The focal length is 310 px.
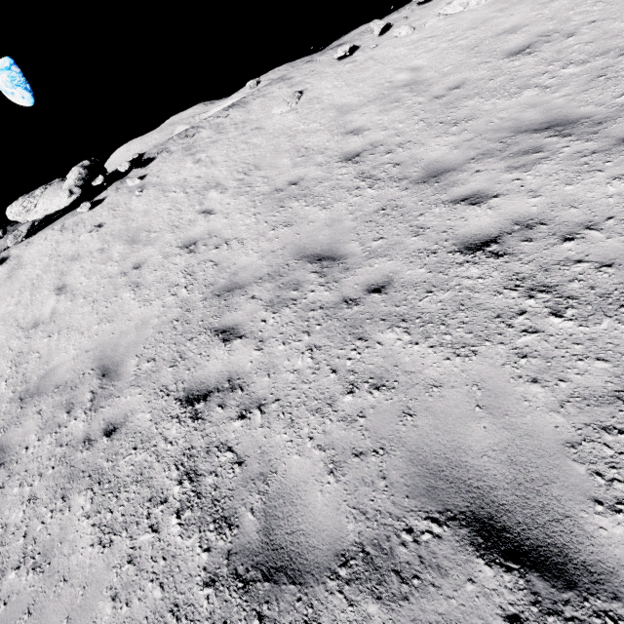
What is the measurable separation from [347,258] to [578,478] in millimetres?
3605

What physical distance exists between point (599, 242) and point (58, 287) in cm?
1043

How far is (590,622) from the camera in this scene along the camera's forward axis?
5.43 ft

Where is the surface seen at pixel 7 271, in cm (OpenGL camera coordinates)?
(-906, 120, -927)

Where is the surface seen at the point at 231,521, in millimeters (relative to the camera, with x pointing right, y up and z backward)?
(-730, -1898, -2832)

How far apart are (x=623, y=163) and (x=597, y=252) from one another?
1.58 metres

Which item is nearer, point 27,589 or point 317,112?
point 27,589

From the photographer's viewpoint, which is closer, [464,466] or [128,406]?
[464,466]

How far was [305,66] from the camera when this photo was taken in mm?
12094

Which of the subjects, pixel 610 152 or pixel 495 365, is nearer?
pixel 495 365

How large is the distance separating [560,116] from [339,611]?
23.0ft

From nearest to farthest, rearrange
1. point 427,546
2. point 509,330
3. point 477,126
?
point 427,546 → point 509,330 → point 477,126

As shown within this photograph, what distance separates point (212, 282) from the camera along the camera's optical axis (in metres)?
6.03

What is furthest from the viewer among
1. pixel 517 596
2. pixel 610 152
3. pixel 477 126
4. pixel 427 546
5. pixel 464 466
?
pixel 477 126

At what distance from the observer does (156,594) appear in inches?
104

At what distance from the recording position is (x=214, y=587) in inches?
98.8

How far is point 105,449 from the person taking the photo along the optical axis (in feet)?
13.4

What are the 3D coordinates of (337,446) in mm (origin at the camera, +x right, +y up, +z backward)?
(242, -1255, -2920)

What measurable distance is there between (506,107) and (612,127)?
2114 mm

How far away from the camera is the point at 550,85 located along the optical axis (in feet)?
18.8

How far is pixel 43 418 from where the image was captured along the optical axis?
16.8ft

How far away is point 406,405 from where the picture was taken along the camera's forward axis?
2.93 meters

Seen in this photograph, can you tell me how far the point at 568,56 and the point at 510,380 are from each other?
707 centimetres
